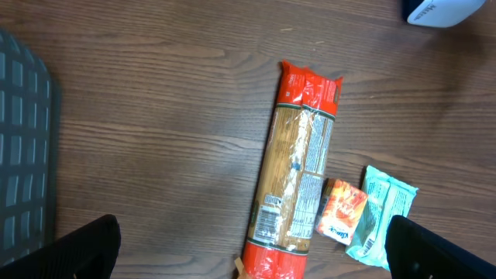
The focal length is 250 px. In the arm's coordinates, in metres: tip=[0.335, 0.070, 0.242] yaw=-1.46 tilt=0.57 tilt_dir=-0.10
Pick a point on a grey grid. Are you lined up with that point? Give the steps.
Grey grid: pixel (25, 77)
Spot straight below the gripper: (223, 183)
Gap right in the picture ≈ -0.205 m
Gap up in the picture ≈ 0.110 m
Picture right, in the arm's axes = (cos(yaw), sin(yaw)) = (cos(-1.46), sin(-1.46)) = (0.111, -0.994)
Picture up, in the arm's axes = (-sin(yaw), cos(yaw)) = (0.994, 0.111)
Move = gap right × picture right + gap up × picture up = -0.205 × (0.111, -0.994) + 0.110 × (0.994, 0.111) = (0.087, 0.216) m
Target = tip + move = (0.335, 0.070) + (0.087, 0.216) = (0.422, 0.286) m
Length of the move = √(0.087² + 0.216²) = 0.233 m
Lined up (within 0.02 m)? 0.233 ≥ 0.02, so no
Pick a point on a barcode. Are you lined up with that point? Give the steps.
Barcode: pixel (266, 228)
Spot straight below the gripper: (223, 183)
Gap right in the picture ≈ 0.053 m
Gap up in the picture ≈ -0.053 m
Picture right, in the arm's axes = (cos(yaw), sin(yaw)) = (cos(-1.46), sin(-1.46)) = (0.111, -0.994)
Picture up, in the arm's axes = (-sin(yaw), cos(yaw)) = (0.994, 0.111)
Move = gap right × picture right + gap up × picture up = 0.053 × (0.111, -0.994) + (-0.053) × (0.994, 0.111) = (-0.047, -0.059) m
Target = tip + move = (0.335, 0.070) + (-0.047, -0.059) = (0.288, 0.011) m
Length of the move = √((-0.047)² + (-0.059)²) = 0.075 m
Lined up (within 0.02 m)? 0.075 ≥ 0.02, so no
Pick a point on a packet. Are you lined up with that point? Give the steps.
Packet: pixel (391, 194)
Spot straight below the gripper: (223, 183)
Gap right in the picture ≈ 0.232 m
Gap up in the picture ≈ -0.012 m
Picture right, in the arm's axes = (cos(yaw), sin(yaw)) = (cos(-1.46), sin(-1.46)) = (0.111, -0.994)
Picture up, in the arm's axes = (-sin(yaw), cos(yaw)) = (0.994, 0.111)
Move = gap right × picture right + gap up × picture up = 0.232 × (0.111, -0.994) + (-0.012) × (0.994, 0.111) = (0.014, -0.232) m
Target = tip + move = (0.335, 0.070) + (0.014, -0.232) = (0.349, -0.162) m
Length of the move = √(0.014² + (-0.232)²) = 0.232 m
Lined up (within 0.02 m)? 0.232 ≥ 0.02, so no
